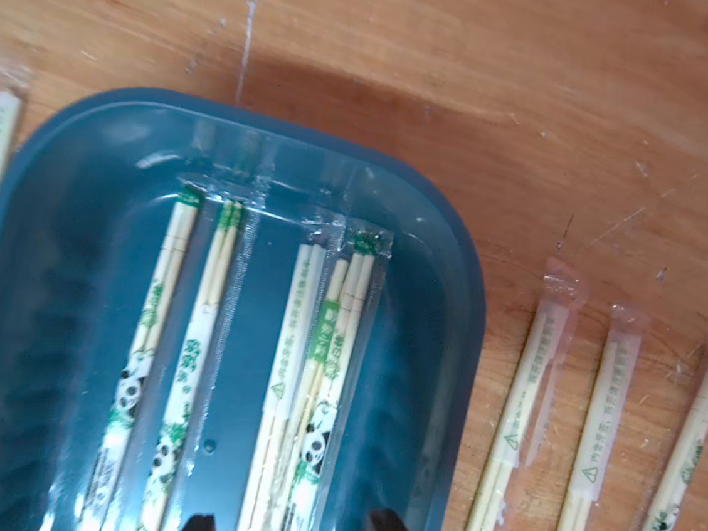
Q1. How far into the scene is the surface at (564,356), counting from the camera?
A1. about 0.216 metres

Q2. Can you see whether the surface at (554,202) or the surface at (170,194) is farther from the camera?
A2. the surface at (554,202)

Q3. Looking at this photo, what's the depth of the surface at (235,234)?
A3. about 0.190 metres

